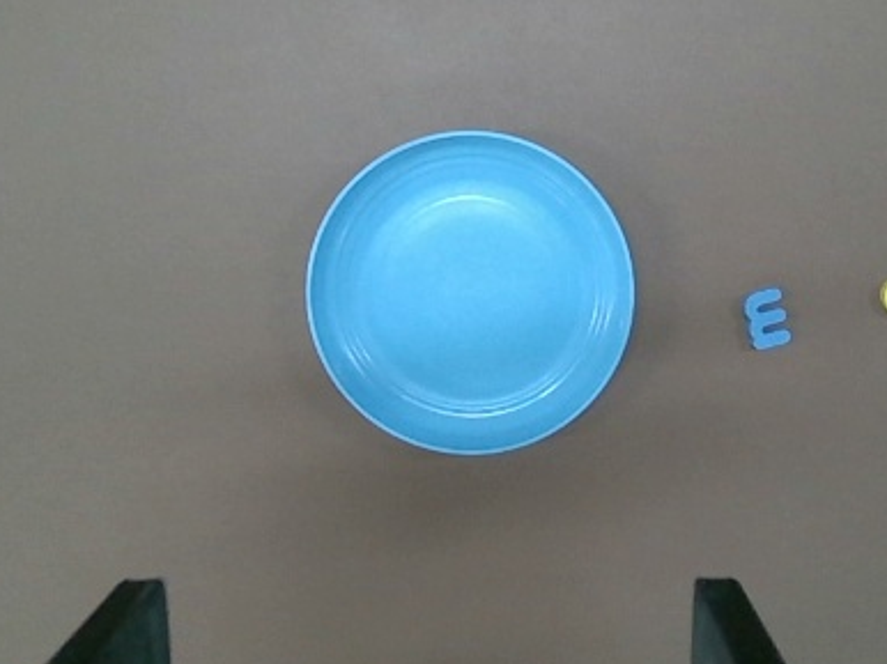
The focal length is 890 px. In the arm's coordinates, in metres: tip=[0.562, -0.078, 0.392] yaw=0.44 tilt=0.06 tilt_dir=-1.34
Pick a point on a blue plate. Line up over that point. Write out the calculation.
Blue plate: at (469, 263)
Where the gripper would land: (480, 271)
Error right in the picture ≈ -0.006 m
Error up in the picture ≈ 0.005 m
Picture right, in the arm's axes = (cos(yaw), sin(yaw)) = (cos(0.44), sin(0.44)) = (0.905, 0.426)
Picture up, in the arm's axes = (-sin(yaw), cos(yaw)) = (-0.426, 0.905)
Move = error right · picture right + error up · picture up = -0.006 · (0.905, 0.426) + 0.005 · (-0.426, 0.905) = (-0.008, 0.002) m
Target = tip + move = (0.562, -0.078) + (-0.008, 0.002) = (0.554, -0.076) m
Length of the move = √((-0.008)² + 0.002²) = 0.008 m
Already lined up (within 0.02 m)? 0.008 < 0.02, so yes
